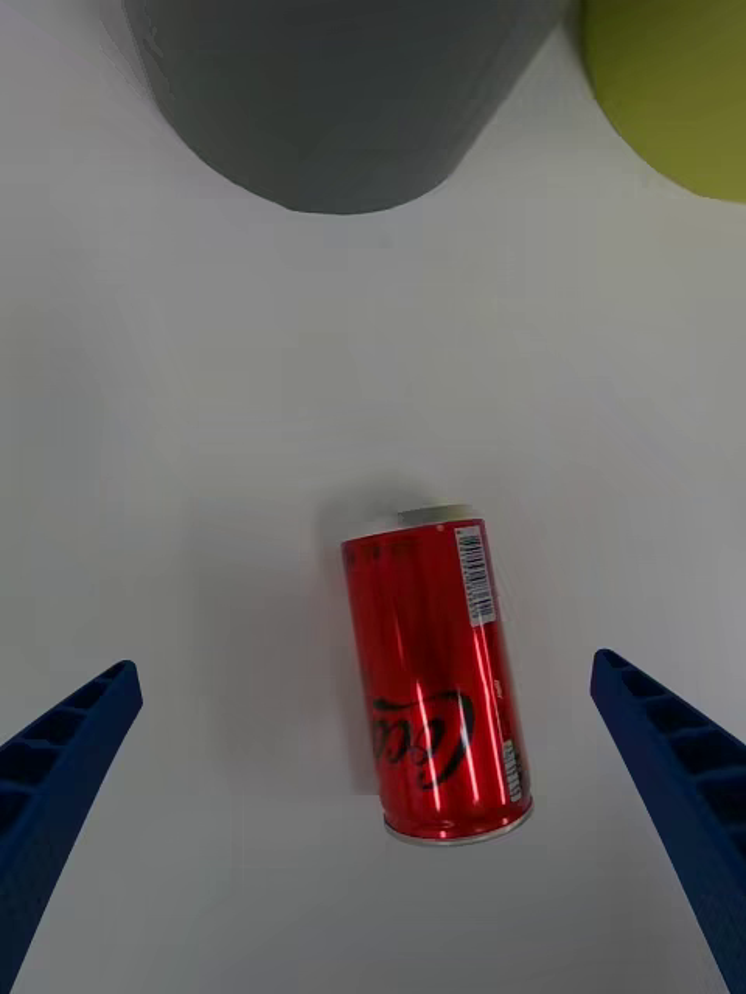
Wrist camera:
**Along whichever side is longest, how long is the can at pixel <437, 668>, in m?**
0.099 m

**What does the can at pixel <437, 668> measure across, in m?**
0.048 m

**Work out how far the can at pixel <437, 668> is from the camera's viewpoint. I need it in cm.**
19.5 cm

